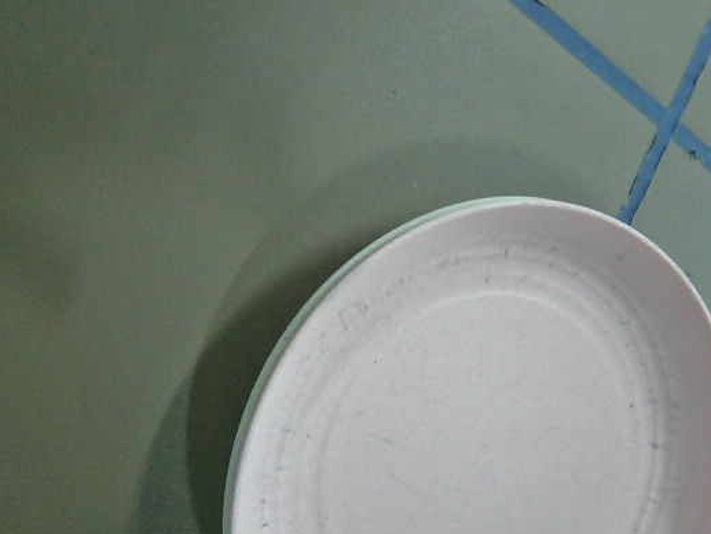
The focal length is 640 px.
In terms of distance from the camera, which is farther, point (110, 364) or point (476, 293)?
point (476, 293)

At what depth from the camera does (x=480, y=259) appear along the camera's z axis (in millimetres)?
258

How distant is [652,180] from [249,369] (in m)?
0.21

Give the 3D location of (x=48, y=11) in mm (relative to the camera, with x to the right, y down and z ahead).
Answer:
(-102, -84, 208)

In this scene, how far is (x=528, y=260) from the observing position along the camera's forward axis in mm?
266

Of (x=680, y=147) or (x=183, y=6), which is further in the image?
(x=680, y=147)

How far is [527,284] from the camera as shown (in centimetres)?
27.1

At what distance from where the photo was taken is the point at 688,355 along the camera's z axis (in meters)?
0.29

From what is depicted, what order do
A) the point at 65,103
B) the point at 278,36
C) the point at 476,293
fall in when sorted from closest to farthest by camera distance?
the point at 65,103 < the point at 278,36 < the point at 476,293

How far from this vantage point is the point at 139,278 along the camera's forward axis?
22.9 centimetres

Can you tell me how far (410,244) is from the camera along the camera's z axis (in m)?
0.23

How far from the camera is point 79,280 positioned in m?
0.22

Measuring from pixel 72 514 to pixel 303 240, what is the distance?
129mm

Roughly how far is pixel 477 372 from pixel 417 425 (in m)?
0.03

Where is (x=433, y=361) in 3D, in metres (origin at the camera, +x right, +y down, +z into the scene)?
(0.032, 0.038, 0.261)

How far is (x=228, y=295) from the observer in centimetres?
24.1

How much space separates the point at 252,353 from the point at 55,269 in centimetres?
7.6

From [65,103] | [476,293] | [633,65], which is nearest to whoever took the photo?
[65,103]

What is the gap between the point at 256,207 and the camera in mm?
242

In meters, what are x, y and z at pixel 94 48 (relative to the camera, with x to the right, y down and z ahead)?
(-0.089, -0.074, 0.214)

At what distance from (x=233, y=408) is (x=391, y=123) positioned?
12.9 cm

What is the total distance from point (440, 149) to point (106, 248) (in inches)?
5.42

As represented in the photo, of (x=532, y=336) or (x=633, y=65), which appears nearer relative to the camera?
(x=532, y=336)
